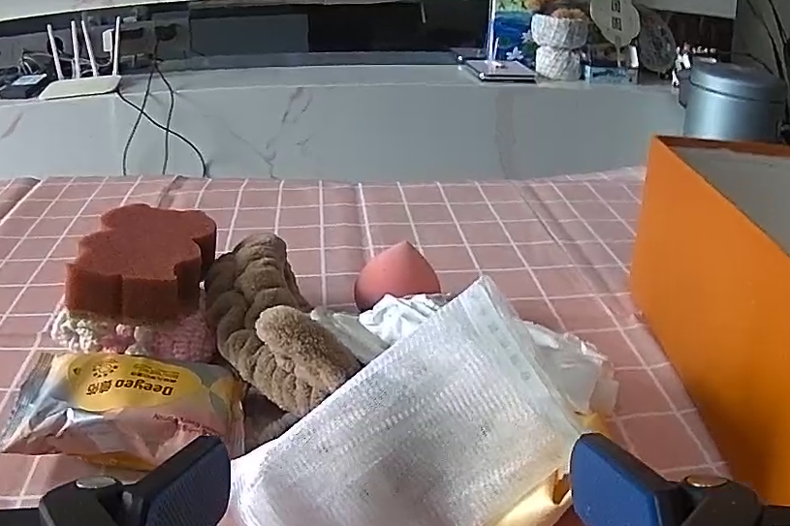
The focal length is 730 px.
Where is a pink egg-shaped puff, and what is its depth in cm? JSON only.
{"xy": [397, 273], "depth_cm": 43.4}
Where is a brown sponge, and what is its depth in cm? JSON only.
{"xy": [140, 269], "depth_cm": 37.9}
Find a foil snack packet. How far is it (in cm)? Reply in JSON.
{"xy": [102, 409], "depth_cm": 32.3}
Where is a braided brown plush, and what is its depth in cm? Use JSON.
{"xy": [268, 339], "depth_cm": 30.9}
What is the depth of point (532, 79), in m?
1.649
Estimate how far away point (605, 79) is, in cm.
166.5
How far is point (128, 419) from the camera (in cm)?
31.8
